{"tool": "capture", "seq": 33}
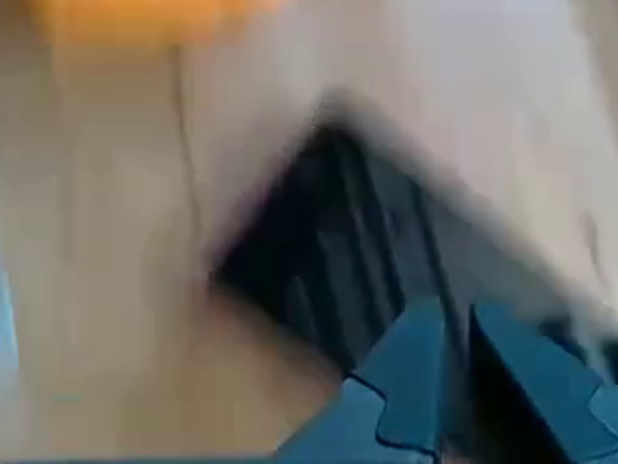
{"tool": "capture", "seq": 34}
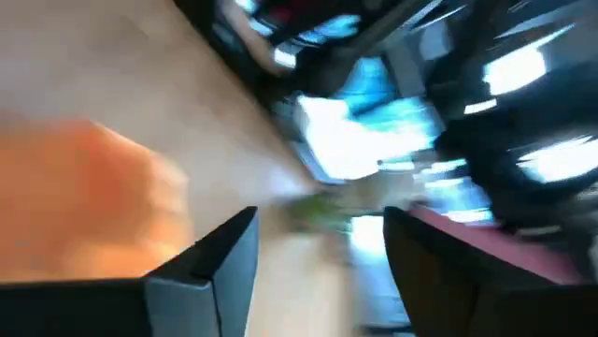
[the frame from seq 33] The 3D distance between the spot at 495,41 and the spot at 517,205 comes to 2.5 inches.
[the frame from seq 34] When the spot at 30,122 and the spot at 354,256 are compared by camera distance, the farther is the spot at 354,256.
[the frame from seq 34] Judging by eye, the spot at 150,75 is 13.1 inches from the camera.
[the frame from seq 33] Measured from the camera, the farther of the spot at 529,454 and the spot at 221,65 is the spot at 221,65.
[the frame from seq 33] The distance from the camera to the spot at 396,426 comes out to 2.5 inches.
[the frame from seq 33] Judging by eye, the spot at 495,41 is 9.3 inches from the camera.
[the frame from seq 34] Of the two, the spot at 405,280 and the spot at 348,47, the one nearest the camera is the spot at 405,280.
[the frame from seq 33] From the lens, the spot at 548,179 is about 9.1 inches away.
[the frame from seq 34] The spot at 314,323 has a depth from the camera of 16.4 inches.
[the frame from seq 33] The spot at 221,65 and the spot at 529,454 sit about 6.0 inches from each other.
